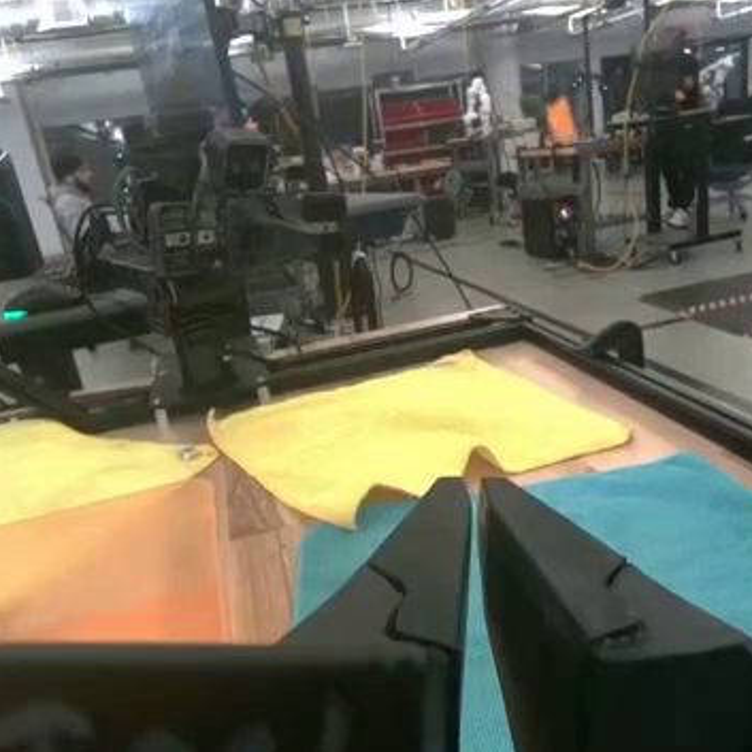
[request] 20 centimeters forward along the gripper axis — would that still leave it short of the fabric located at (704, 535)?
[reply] yes
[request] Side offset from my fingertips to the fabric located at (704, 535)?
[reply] From here, 16.4 centimeters right.
